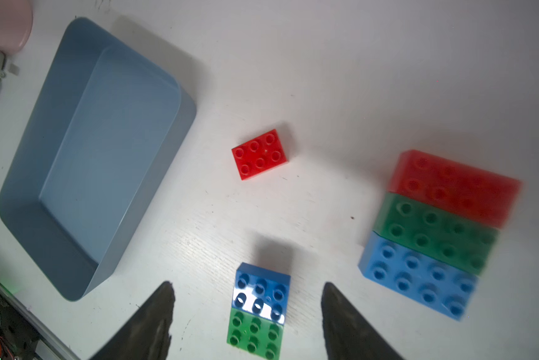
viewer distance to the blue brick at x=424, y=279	0.15 m.
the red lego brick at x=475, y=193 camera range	0.14 m.
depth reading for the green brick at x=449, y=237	0.14 m.
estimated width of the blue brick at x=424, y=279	0.03 m.
